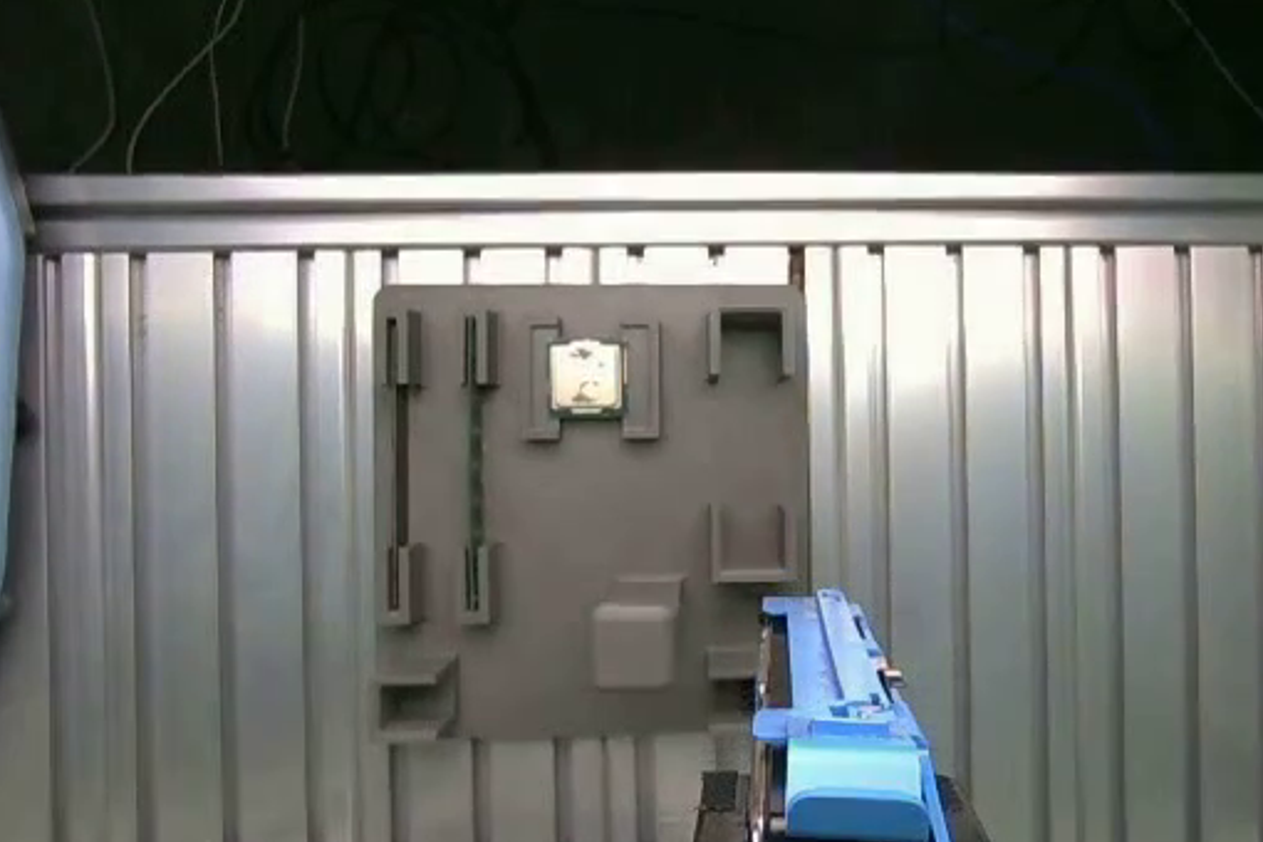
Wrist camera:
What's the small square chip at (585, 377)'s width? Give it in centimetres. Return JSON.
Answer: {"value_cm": 3.3}
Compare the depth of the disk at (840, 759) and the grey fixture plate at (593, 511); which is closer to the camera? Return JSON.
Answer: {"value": "disk"}
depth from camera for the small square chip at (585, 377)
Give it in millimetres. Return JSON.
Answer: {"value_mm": 460}
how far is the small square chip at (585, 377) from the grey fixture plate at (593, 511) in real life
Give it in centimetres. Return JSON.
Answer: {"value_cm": 6.4}
